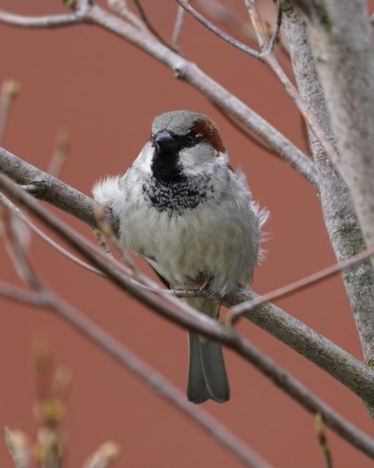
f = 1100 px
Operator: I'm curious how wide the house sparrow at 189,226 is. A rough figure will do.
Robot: approx. 7 cm
